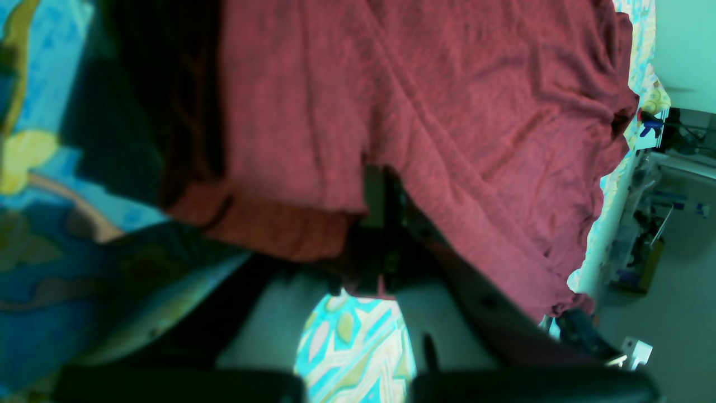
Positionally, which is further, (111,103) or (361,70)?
(361,70)

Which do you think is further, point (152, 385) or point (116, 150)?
point (116, 150)

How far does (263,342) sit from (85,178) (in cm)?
5.2

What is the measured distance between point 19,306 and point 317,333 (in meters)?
0.091

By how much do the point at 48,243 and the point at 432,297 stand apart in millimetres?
85

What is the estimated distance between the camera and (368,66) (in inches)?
4.45

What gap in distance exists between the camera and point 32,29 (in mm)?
55

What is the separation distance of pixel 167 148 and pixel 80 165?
1.7 centimetres

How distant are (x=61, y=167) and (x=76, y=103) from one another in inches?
0.53

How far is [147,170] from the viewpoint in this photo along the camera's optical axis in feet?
0.234

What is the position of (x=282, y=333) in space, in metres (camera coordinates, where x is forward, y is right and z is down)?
(0.078, -0.021, 0.033)

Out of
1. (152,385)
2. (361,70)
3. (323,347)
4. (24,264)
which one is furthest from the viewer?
(323,347)

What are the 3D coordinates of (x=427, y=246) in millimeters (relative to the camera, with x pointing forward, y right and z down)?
(80, 17, 11)

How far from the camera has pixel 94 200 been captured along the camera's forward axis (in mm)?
66

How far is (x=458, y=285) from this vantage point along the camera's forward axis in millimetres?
67

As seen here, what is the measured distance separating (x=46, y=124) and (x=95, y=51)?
0.017 m

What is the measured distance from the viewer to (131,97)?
0.220 feet

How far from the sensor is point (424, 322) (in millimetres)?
80

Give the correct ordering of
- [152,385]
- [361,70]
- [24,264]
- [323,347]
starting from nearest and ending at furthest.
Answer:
1. [152,385]
2. [24,264]
3. [361,70]
4. [323,347]

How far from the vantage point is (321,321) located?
129mm

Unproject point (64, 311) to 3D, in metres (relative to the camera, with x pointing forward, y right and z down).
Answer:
(0.067, -0.067, 0.024)

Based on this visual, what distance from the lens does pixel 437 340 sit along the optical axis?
7.3 cm

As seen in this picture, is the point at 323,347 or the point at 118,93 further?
the point at 323,347
